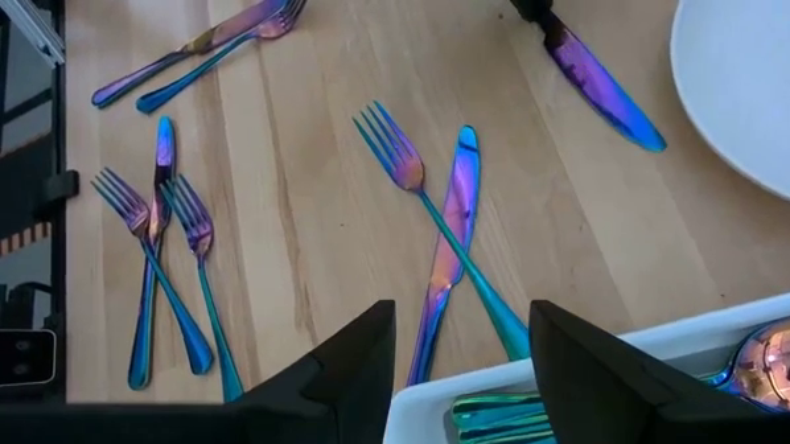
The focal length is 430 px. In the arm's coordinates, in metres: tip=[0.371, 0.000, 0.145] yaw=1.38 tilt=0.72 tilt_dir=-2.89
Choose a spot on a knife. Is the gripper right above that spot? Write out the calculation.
Knife: at (600, 90)
Spot straight below the gripper: (535, 342)
Offset right in the picture ~ 0.050 m
Offset up in the picture ~ 0.152 m
Picture right, in the arm's axes = (cos(yaw), sin(yaw)) = (cos(1.38), sin(1.38)) = (0.190, 0.982)
Picture up, in the arm's axes = (-sin(yaw), cos(yaw)) = (-0.982, 0.190)
Move = offset right * picture right + offset up * picture up = 0.050 * (0.190, 0.982) + 0.152 * (-0.982, 0.190) = (-0.140, 0.078) m
Target = tip + move = (0.371, 0.000) + (-0.140, 0.078) = (0.231, 0.078) m
Length of the move = sqrt((-0.140)**2 + 0.078**2) = 0.160 m
Lined up (within 0.02 m)? 0.160 >= 0.02, so no
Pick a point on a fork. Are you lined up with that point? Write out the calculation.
Fork: at (180, 196)
Spot straight below the gripper: (535, 342)
Offset right in the picture ~ -0.278 m
Offset up in the picture ~ 0.121 m
Picture right, in the arm's axes = (cos(yaw), sin(yaw)) = (cos(1.38), sin(1.38)) = (0.190, 0.982)
Picture up, in the arm's axes = (-sin(yaw), cos(yaw)) = (-0.982, 0.190)
Move = offset right * picture right + offset up * picture up = -0.278 * (0.190, 0.982) + 0.121 * (-0.982, 0.190) = (-0.172, -0.250) m
Target = tip + move = (0.371, 0.000) + (-0.172, -0.250) = (0.199, -0.250) m
Length of the move = sqrt((-0.172)**2 + (-0.250)**2) = 0.303 m
Lined up (within 0.02 m)? 0.303 >= 0.02, so no
